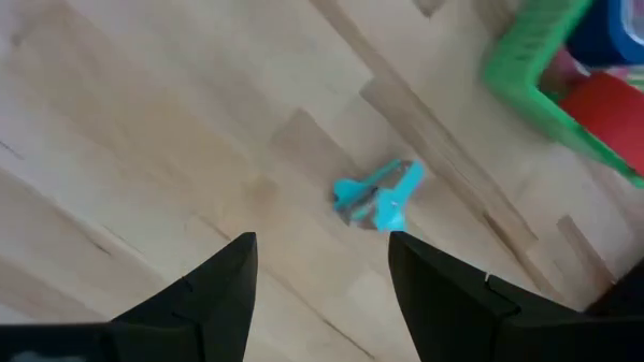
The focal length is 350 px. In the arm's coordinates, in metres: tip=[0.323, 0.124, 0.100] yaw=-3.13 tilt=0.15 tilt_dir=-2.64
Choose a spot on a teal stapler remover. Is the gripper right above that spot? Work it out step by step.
Teal stapler remover: at (377, 198)
Where the gripper would land: (291, 170)
Offset right in the image ≈ 0.045 m
Offset up in the image ≈ -0.011 m
Image right, in the arm's axes = (cos(yaw), sin(yaw)) = (cos(-3.13), sin(-3.13)) = (-1.000, -0.012)
Image up, in the arm's axes = (-sin(yaw), cos(yaw)) = (0.012, -1.000)
Move = offset right × image right + offset up × image up = 0.045 × (-1.000, -0.012) + (-0.011) × (0.012, -1.000) = (-0.045, 0.010) m
Target = tip + move = (0.323, 0.124) + (-0.045, 0.010) = (0.278, 0.134) m
Length of the move = √((-0.045)² + 0.010²) = 0.046 m
Lined up (within 0.02 m)? 0.046 ≥ 0.02, so no
